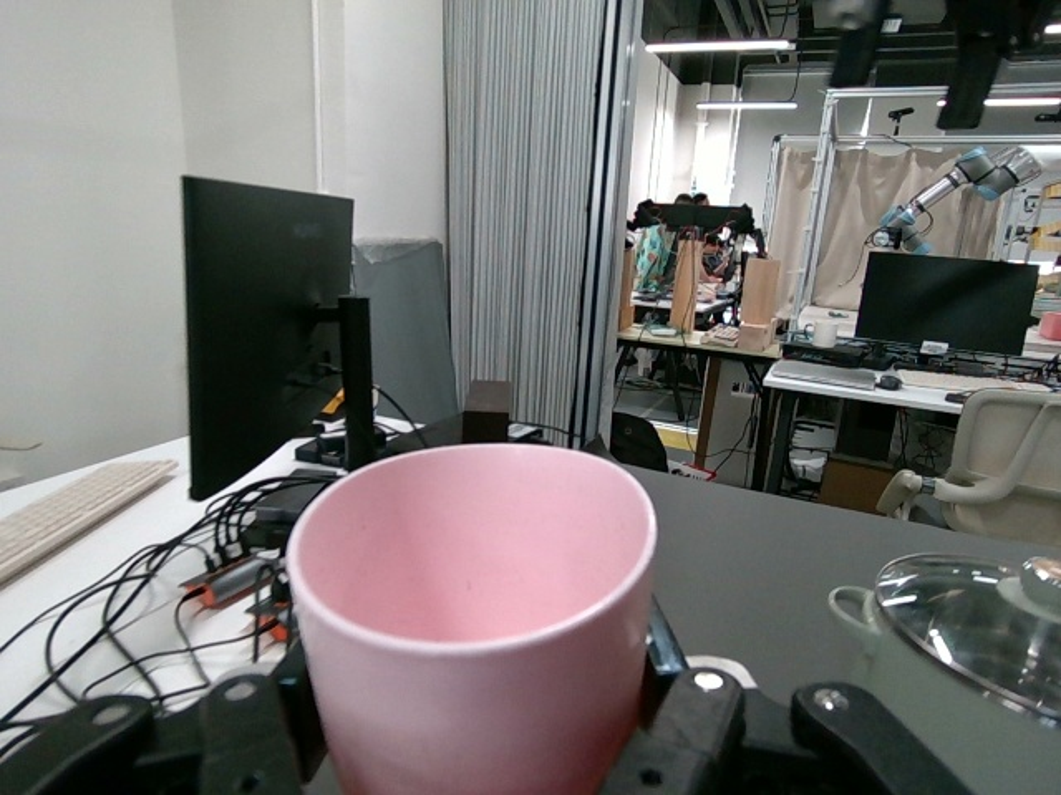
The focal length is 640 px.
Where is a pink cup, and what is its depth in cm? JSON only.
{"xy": [473, 578], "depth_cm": 16.2}
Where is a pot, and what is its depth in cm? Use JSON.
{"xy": [959, 633], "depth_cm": 49.2}
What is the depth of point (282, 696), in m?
0.12
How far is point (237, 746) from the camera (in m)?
0.09
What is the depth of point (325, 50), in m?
1.97
